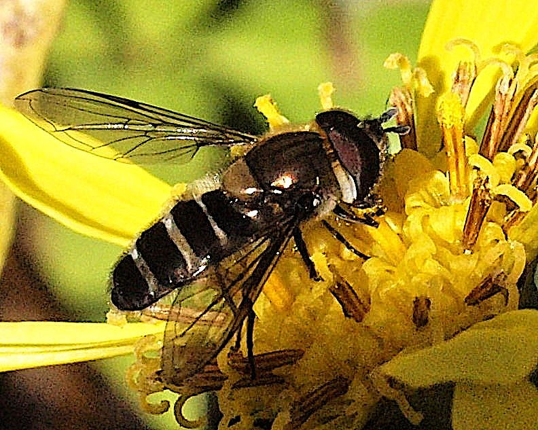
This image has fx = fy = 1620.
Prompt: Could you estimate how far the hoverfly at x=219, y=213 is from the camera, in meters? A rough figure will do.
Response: ~0.04 m

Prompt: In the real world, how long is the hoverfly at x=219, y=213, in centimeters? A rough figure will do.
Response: ~1 cm

